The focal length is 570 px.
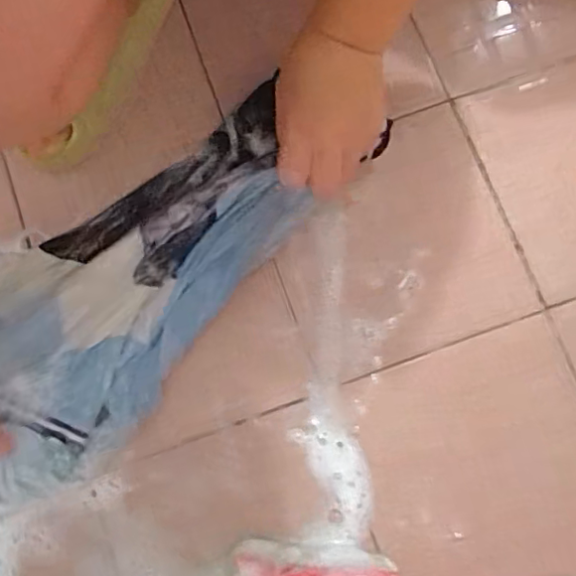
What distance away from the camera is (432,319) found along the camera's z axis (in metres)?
0.51

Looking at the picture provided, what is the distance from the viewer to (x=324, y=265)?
502 mm

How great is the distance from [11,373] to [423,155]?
1.309ft

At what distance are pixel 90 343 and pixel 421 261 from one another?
288mm

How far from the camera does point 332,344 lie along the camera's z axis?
19.55 inches

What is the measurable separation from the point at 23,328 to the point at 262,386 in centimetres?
20.5

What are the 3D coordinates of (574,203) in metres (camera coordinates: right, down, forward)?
(0.252, -0.077, 0.514)

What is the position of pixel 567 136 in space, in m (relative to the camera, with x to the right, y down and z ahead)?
(0.252, -0.139, 0.522)

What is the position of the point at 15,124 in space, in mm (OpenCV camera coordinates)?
(-110, -66, 220)

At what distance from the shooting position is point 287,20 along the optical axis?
0.52 m

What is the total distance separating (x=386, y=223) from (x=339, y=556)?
272mm

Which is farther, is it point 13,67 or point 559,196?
point 559,196

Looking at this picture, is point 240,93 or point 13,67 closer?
point 13,67

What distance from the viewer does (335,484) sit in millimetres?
484

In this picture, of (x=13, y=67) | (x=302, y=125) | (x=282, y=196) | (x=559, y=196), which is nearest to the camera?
(x=13, y=67)

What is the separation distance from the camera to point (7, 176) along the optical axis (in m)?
0.50

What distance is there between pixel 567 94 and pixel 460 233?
0.17 meters

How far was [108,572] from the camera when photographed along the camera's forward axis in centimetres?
47.9

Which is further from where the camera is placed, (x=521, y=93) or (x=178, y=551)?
(x=521, y=93)

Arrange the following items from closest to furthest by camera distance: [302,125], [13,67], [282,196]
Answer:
[13,67]
[302,125]
[282,196]

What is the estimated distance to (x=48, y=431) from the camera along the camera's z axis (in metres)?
0.47

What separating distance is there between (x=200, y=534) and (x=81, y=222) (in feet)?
0.91

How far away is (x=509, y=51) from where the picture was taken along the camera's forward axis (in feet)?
1.73
